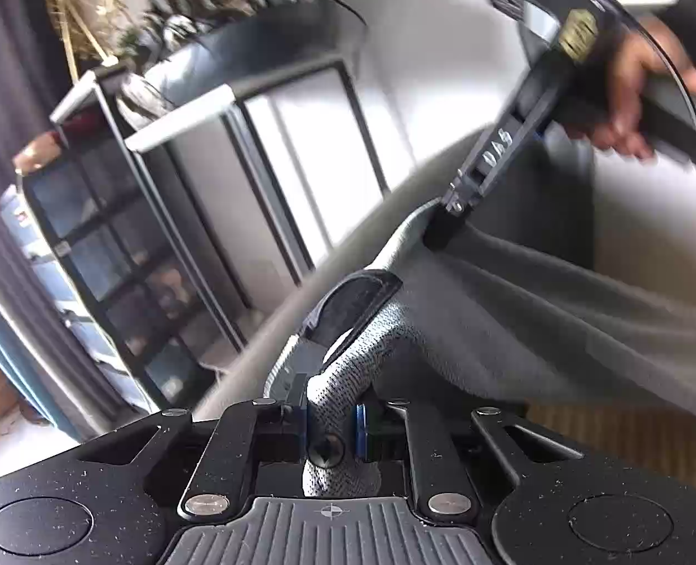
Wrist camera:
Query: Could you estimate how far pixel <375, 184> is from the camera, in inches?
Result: Roughly 43.2 inches.
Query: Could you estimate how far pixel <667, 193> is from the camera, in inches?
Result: Roughly 19.5 inches.
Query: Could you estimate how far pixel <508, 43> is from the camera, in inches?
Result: Roughly 25.8 inches.
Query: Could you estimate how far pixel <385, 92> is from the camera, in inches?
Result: Roughly 35.9 inches.
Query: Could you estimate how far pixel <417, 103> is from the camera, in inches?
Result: Roughly 34.5 inches.
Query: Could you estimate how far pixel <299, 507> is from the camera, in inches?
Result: Roughly 2.4 inches.
